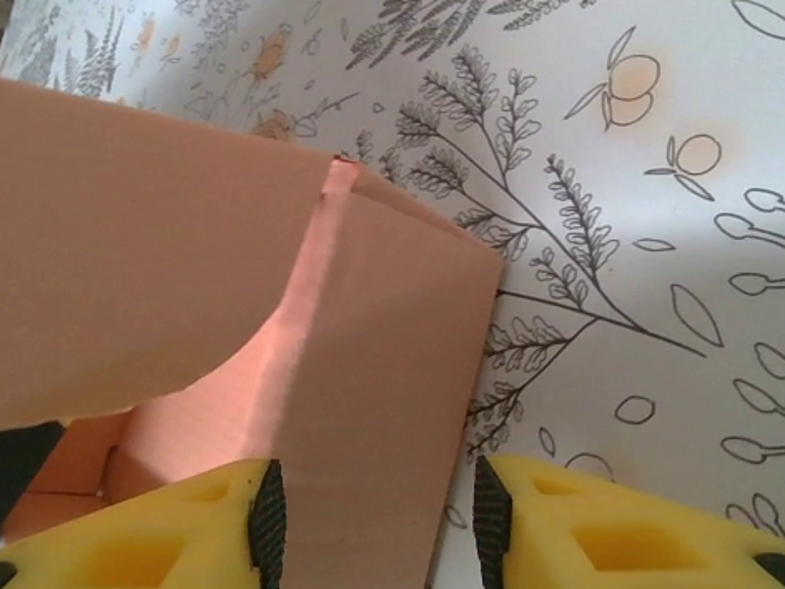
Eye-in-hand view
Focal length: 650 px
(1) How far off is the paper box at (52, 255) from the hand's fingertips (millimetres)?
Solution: 54 mm
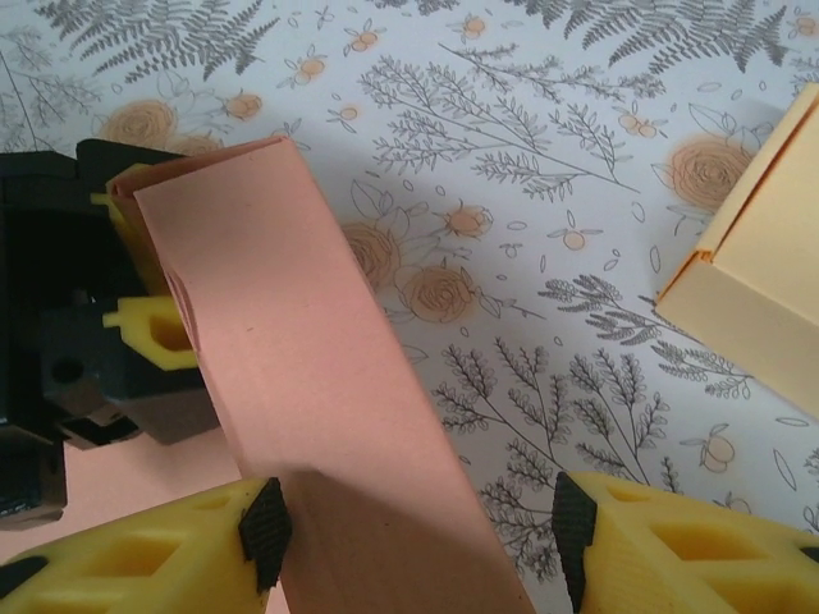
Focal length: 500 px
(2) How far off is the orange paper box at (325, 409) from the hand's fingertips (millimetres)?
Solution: 25 mm
